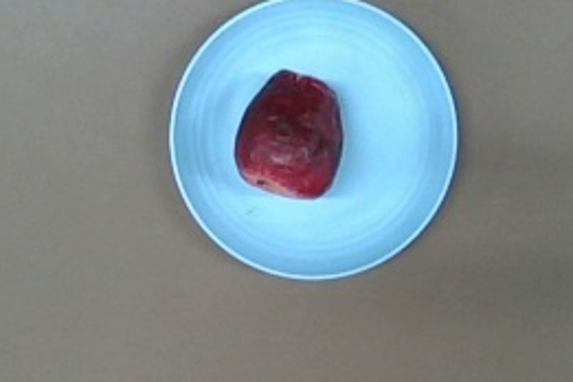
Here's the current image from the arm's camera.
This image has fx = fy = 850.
**Question:** The apple width? (in centimeters)
**Answer:** 6.6 centimetres

**Question:** Which is farther from the spot the photo was taken from, the blue plate or the apple?
**Answer:** The blue plate

